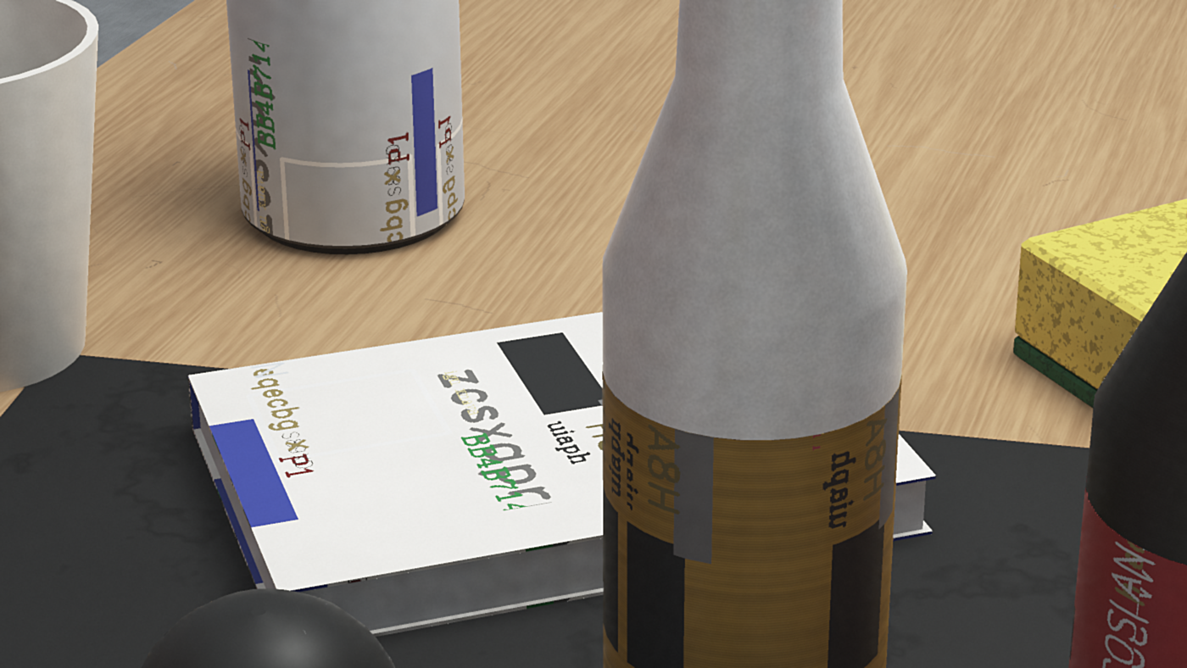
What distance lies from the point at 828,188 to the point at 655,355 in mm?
46

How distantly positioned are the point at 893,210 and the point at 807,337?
389 millimetres

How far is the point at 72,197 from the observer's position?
2.462 feet

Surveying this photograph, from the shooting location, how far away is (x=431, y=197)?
846 millimetres

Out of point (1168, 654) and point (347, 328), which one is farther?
point (347, 328)

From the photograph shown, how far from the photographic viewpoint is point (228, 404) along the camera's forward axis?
71.8cm

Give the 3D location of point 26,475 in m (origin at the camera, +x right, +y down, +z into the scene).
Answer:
(-0.156, 0.039, 0.720)

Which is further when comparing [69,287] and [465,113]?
[465,113]

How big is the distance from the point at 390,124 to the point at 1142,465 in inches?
15.52

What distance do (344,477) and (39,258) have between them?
0.13 metres

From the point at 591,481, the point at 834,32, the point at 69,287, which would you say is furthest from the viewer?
the point at 69,287

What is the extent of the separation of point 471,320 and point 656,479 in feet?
0.97

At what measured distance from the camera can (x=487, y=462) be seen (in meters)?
0.69

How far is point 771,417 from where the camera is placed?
1.636ft

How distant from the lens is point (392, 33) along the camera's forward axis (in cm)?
81.3

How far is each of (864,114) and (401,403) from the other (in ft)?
0.96

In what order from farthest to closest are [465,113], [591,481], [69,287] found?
1. [465,113]
2. [69,287]
3. [591,481]

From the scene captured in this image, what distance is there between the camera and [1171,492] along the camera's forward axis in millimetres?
475

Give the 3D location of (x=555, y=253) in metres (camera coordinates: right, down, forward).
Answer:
(-0.012, -0.026, 0.847)

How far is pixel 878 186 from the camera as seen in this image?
50.7 cm

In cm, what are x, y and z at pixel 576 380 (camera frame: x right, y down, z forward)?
(-0.5, 1.3, 73.0)

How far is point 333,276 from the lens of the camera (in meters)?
0.83

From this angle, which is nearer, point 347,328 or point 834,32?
point 834,32
